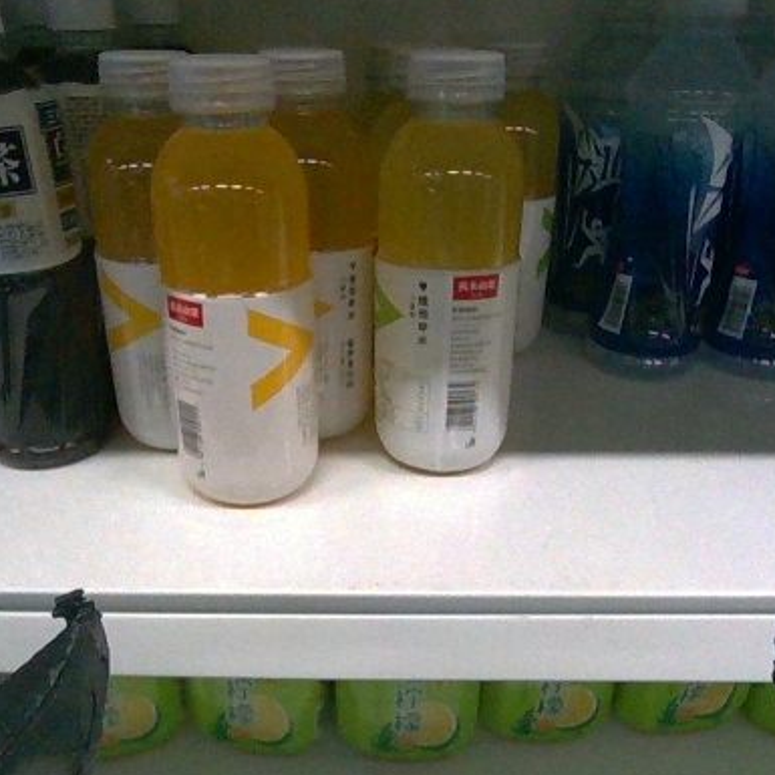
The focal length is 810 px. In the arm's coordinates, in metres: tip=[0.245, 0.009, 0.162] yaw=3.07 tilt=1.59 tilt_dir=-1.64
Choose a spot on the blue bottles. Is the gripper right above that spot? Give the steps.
Blue bottles: at (719, 192)
Where the gripper would land: below the picture
Error right in the picture ≈ 0.187 m
Error up in the picture ≈ 0.392 m
Picture right, in the arm's axes = (cos(yaw), sin(yaw)) = (cos(3.07), sin(3.07)) = (-0.997, 0.072)
Picture up, in the arm's axes = (-sin(yaw), cos(yaw)) = (-0.072, -0.997)
Move = error right × picture right + error up × picture up = 0.187 × (-0.997, 0.072) + 0.392 × (-0.072, -0.997) = (-0.215, -0.377) m
Goal = tip + move = (0.245, 0.009) + (-0.215, -0.377) = (0.030, -0.368) m
Distance to move = √((-0.215)² + (-0.377)²) = 0.434 m
Lined up (within 0.02 m)? 0.434 ≥ 0.02, so no
